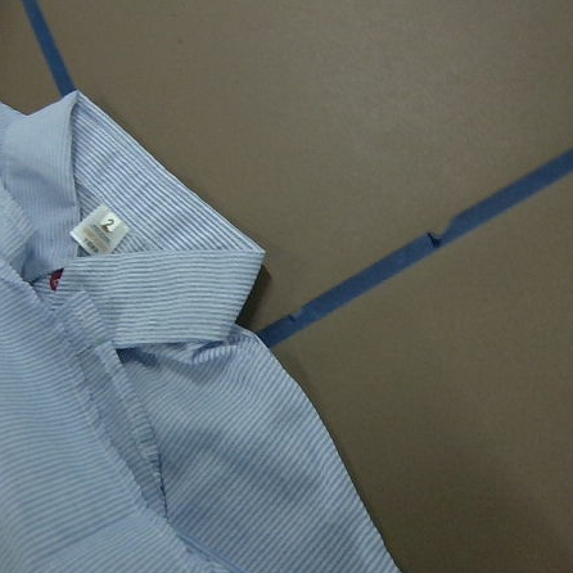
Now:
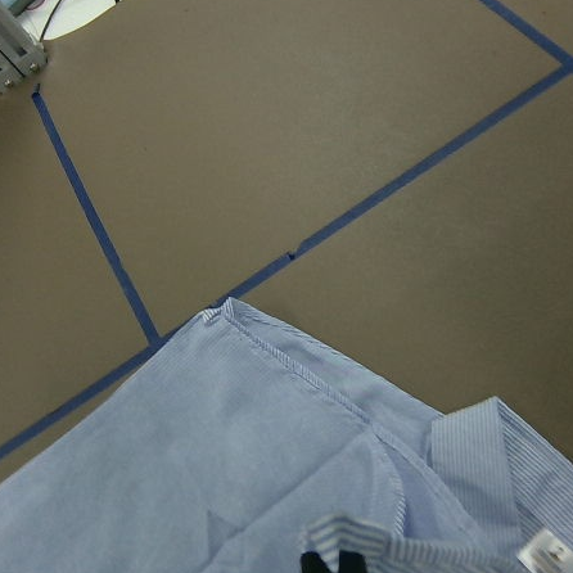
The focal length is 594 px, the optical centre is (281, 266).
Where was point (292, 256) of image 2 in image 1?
[435, 240]
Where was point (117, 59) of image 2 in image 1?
out of view
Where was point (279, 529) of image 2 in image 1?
out of view
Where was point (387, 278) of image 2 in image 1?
out of view
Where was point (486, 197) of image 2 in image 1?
out of view
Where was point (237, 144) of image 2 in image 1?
[331, 39]
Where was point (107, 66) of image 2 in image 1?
out of view
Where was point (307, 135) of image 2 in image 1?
[456, 29]
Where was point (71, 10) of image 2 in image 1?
out of view
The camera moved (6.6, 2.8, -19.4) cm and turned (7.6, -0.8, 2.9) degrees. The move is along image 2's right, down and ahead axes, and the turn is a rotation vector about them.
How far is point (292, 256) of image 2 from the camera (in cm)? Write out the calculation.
In image 1: (435, 240)
Lens distortion: small
Corrected for the turn = (435, 240) rotated by (-7.6, 0.8, -2.9) degrees = (445, 311)
Shift in x = 445 − 292 = 153 px
Pixels from centre = 445 − 281 = 164 px
Depth = (focal length × move right − pixels from centre × move ahead) / shift = (594 × 6.6 − 164 × (-19.4)) / 153 = (3920.4 − (-3181.6)) / 153 = 7102 / 153 = 46.4 cm
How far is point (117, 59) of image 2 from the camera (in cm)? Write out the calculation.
In image 1: out of view, so can't triangulate
Estimated depth ≈ 62.6 cm
